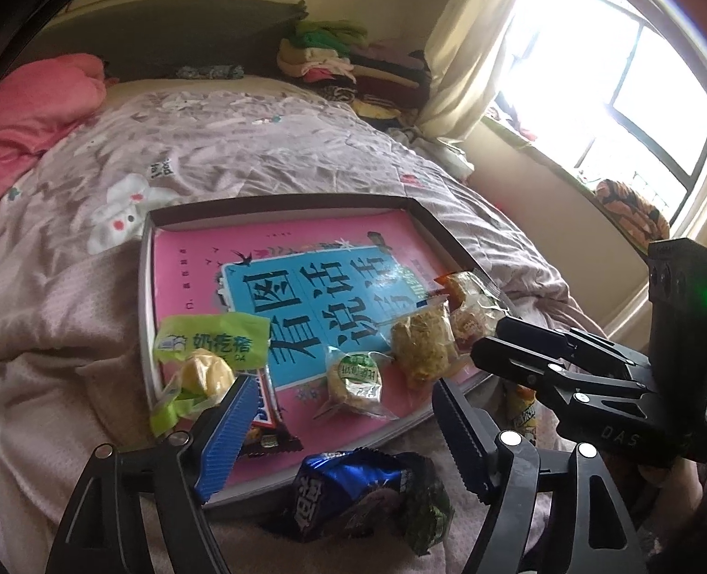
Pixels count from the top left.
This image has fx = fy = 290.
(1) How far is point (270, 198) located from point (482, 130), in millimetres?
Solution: ~1869 mm
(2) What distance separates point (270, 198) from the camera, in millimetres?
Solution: ~260 mm
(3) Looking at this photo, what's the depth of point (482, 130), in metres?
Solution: ~1.559 m
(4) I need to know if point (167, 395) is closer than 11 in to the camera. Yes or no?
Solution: Yes
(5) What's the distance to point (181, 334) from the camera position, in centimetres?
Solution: ~15.1 cm
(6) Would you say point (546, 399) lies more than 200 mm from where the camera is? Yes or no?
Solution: No
